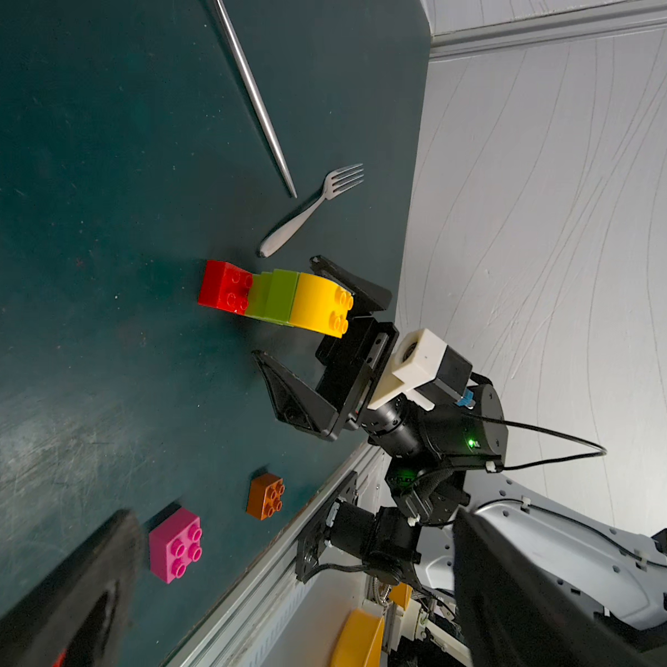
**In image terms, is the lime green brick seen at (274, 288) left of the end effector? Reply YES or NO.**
YES.

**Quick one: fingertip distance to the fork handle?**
0.276 m.

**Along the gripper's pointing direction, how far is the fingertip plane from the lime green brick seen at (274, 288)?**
0.166 m.

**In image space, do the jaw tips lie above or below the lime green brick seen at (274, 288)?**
Below.

